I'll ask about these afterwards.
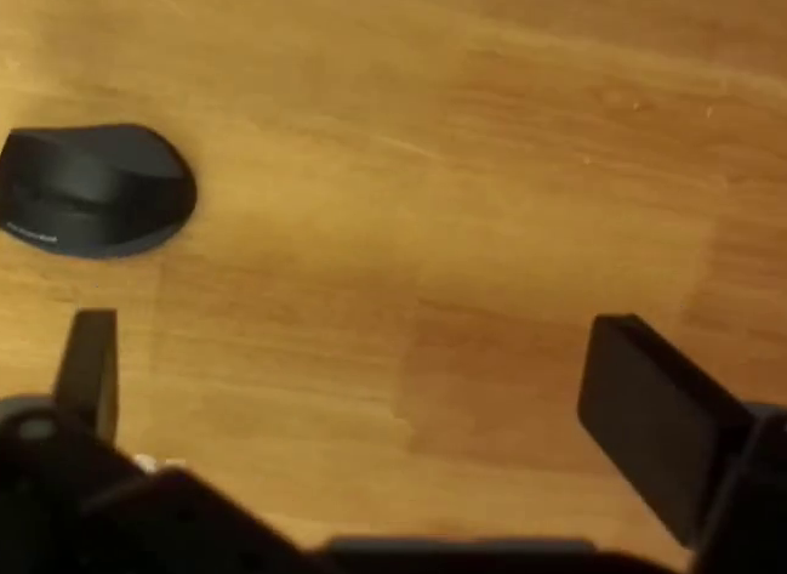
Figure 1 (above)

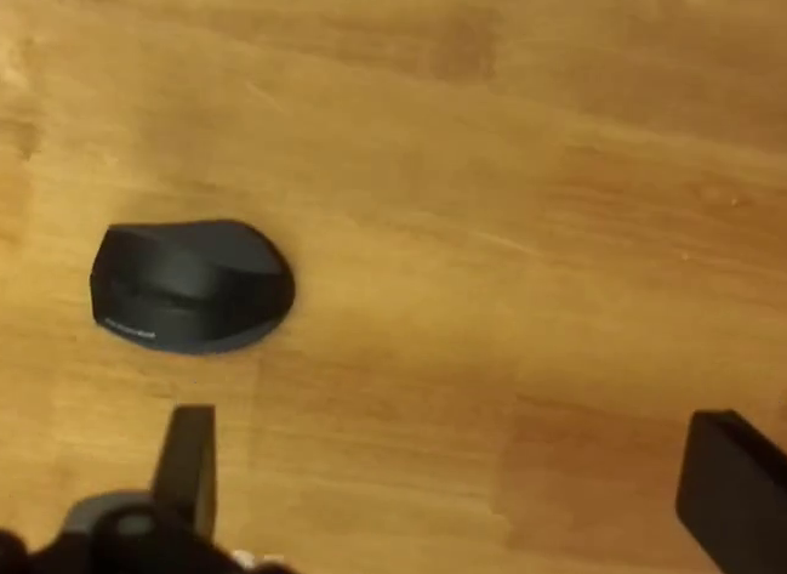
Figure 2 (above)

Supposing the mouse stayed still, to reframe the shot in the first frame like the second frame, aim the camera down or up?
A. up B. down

A

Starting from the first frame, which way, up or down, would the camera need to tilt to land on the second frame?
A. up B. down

A

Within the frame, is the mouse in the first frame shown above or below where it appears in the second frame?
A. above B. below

A

